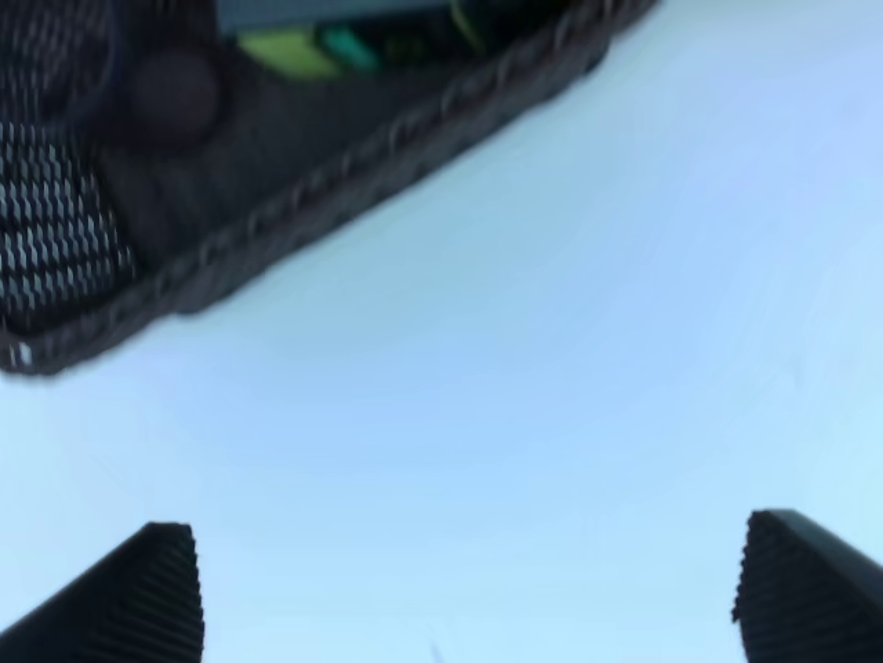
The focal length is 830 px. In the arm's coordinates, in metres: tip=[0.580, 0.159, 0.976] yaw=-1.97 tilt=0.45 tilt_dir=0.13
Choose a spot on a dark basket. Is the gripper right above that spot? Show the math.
Dark basket: pixel (210, 214)
Where the gripper would land: (589, 394)
Gap right in the image ~ -0.173 m
Gap up in the image ~ 0.084 m
Image right, in the arm's axes = (cos(yaw), sin(yaw)) = (cos(-1.97), sin(-1.97)) = (-0.389, -0.921)
Image up, in the arm's axes = (-sin(yaw), cos(yaw)) = (0.921, -0.389)
Move = gap right * image right + gap up * image up = -0.173 * (-0.389, -0.921) + 0.084 * (0.921, -0.389) = (0.145, 0.127) m
Target = tip + move = (0.580, 0.159) + (0.145, 0.127) = (0.725, 0.286) m
Distance to move = sqrt(0.145**2 + 0.127**2) = 0.193 m
Lined up (within 0.02 m)? 0.193 >= 0.02, so no
